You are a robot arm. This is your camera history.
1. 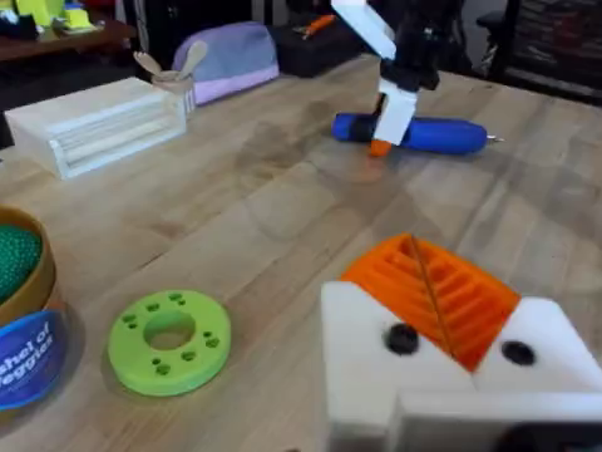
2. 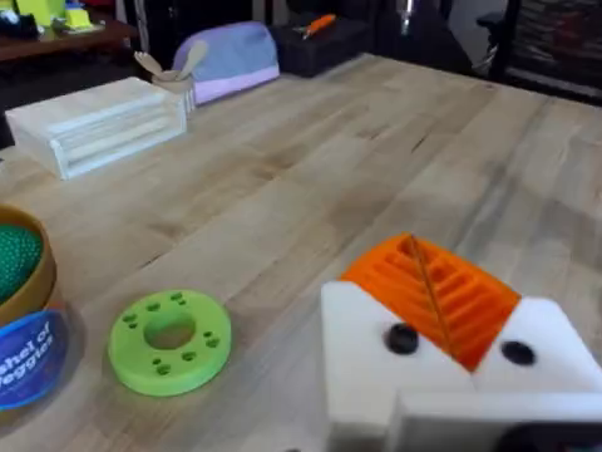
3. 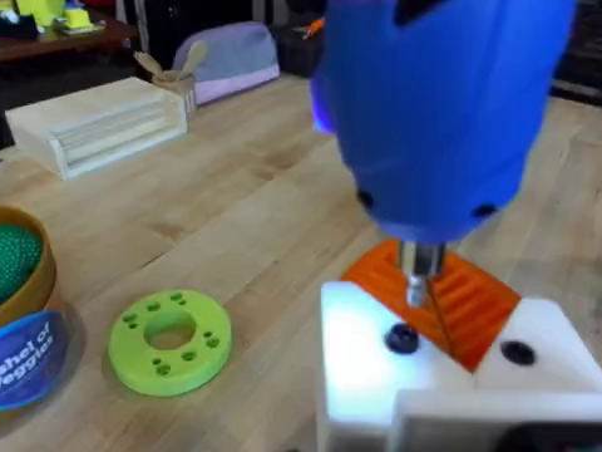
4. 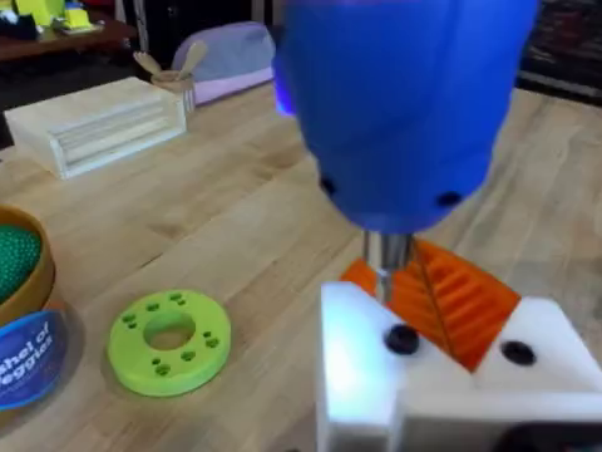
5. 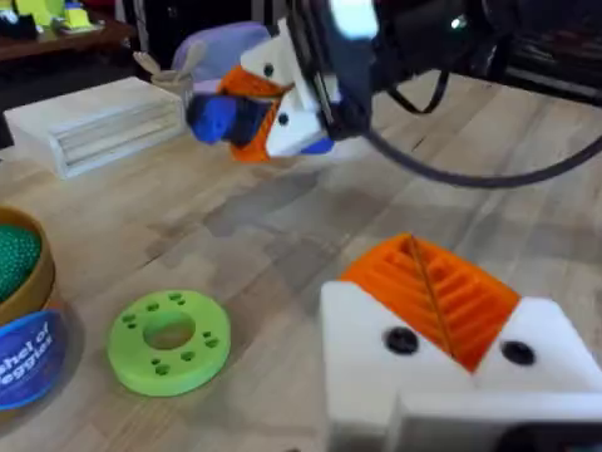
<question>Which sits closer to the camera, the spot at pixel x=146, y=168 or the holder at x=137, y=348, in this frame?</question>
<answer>holder at x=137, y=348</answer>
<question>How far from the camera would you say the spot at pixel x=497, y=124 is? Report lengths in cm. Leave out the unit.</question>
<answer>72</answer>
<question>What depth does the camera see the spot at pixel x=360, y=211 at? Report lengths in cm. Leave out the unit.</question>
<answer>51</answer>
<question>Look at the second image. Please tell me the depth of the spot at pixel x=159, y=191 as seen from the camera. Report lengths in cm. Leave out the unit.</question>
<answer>53</answer>
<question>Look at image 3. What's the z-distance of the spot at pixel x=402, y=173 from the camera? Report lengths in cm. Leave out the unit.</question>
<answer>9</answer>
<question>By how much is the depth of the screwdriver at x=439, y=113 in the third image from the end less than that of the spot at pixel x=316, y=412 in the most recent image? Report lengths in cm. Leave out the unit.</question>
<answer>23</answer>
